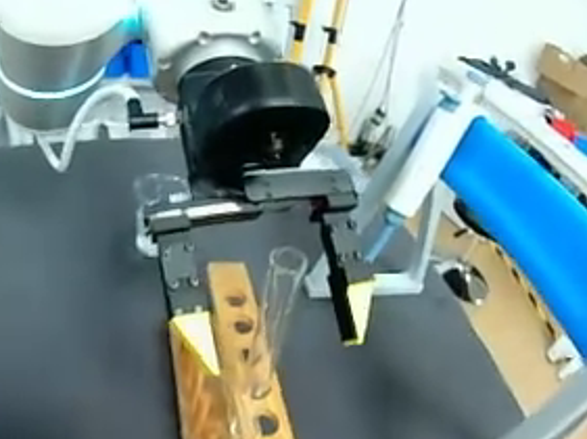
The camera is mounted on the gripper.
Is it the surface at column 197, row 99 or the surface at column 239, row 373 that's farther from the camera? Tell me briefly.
The surface at column 239, row 373 is the more distant one.
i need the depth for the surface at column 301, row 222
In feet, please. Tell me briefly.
The camera is 2.1 feet from the surface at column 301, row 222.
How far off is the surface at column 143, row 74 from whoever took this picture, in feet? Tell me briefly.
I'd estimate 5.5 feet.
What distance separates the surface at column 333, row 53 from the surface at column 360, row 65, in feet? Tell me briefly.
It's about 2.1 feet.
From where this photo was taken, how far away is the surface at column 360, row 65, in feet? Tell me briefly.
The camera is 8.5 feet from the surface at column 360, row 65.
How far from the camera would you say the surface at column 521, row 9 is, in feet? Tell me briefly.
Around 8.5 feet.
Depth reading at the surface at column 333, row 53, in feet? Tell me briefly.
That's 6.6 feet.
